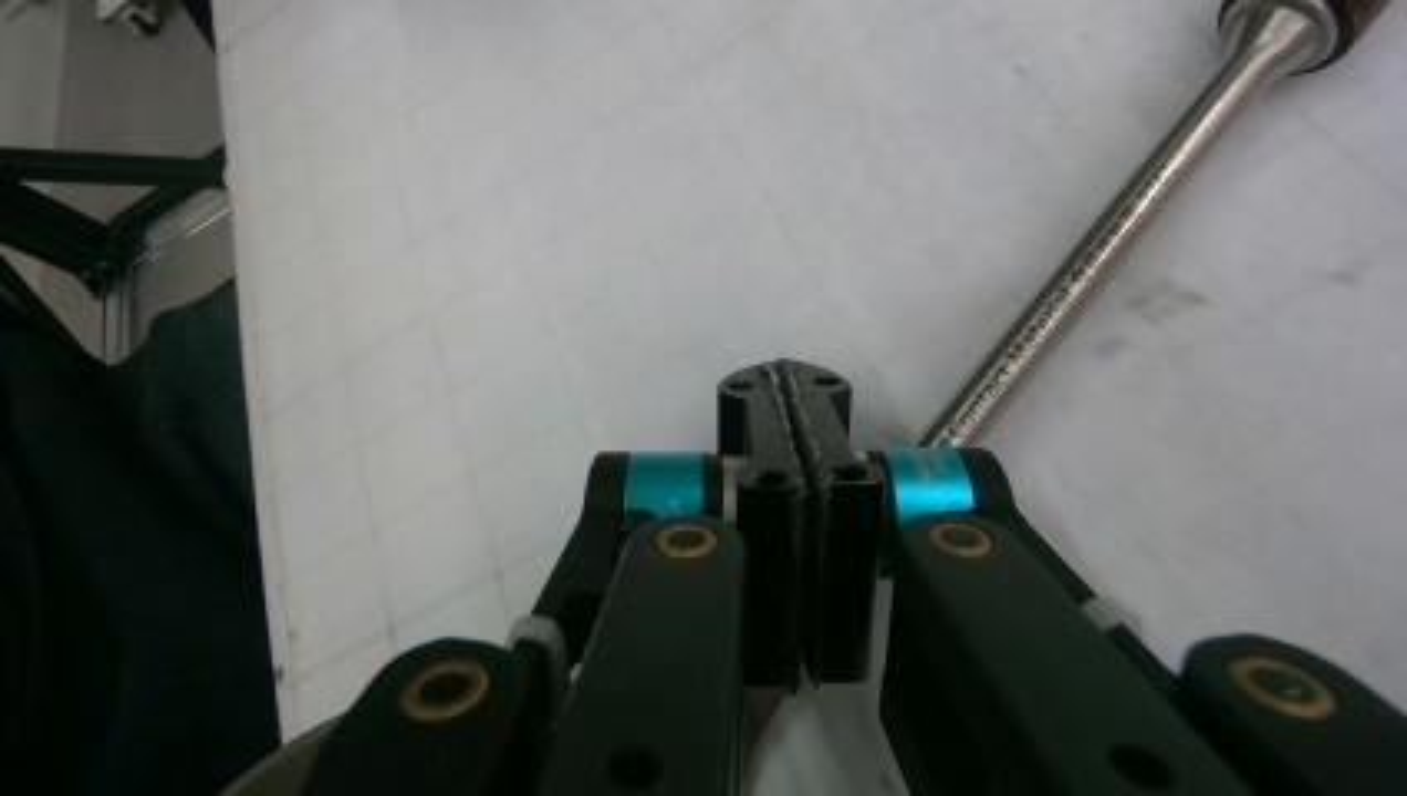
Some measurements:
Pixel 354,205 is 0 millimetres above the table.
